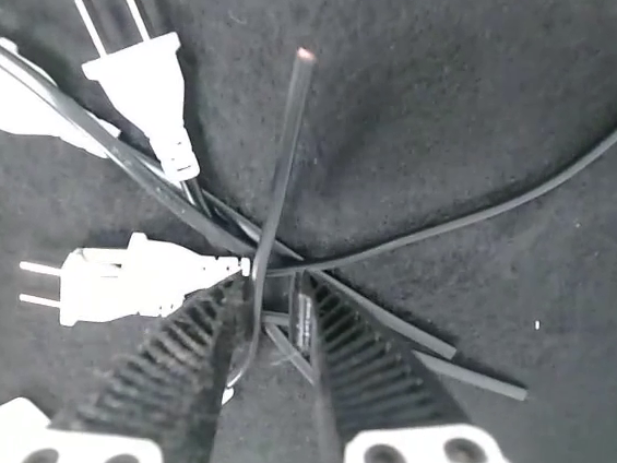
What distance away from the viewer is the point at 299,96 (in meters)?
0.132

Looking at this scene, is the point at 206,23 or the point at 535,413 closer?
the point at 206,23

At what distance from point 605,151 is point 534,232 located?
0.029 meters

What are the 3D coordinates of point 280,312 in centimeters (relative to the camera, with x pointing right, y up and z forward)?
(-0.9, -2.7, 16.5)

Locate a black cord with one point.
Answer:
(284,152)

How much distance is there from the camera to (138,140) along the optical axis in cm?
14.0

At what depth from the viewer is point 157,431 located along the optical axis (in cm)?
8.0

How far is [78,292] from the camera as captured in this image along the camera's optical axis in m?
0.154

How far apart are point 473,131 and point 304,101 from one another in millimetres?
47

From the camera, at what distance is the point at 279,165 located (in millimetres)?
141

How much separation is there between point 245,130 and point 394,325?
0.080 m

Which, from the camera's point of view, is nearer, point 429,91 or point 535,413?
point 429,91

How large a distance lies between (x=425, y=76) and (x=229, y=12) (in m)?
0.054

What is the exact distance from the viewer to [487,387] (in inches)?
6.94

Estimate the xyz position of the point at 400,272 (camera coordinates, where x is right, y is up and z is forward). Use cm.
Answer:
(2.9, -1.3, 15.9)

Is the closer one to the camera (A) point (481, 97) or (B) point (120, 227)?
(A) point (481, 97)

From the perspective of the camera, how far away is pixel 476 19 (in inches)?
4.94

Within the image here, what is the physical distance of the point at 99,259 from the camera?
151 millimetres
